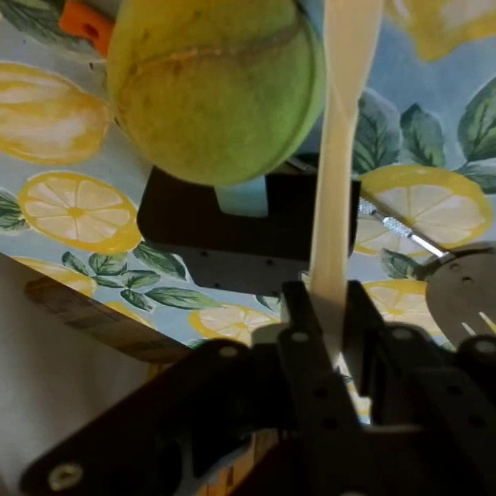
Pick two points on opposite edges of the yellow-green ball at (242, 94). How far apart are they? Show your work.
Actual size ≈ 6.3 cm
Edge pixels: (108, 94), (324, 94)
Size in the image = 324 - 108 = 216 px
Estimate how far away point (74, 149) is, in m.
0.26
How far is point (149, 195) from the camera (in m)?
0.24
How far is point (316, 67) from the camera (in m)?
0.14
